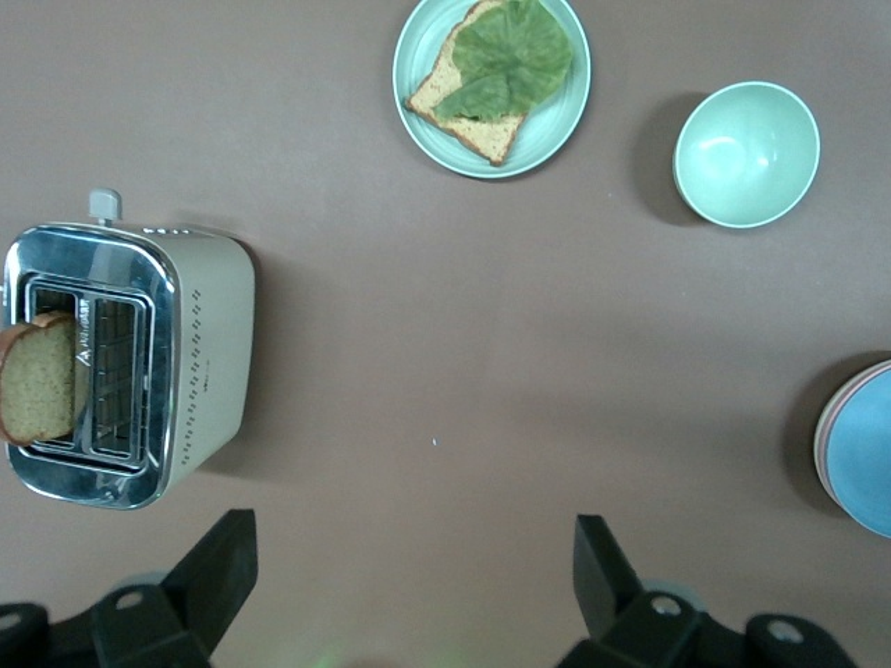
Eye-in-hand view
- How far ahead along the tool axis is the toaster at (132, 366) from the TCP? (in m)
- About 0.324 meters.
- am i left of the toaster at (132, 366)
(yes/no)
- No
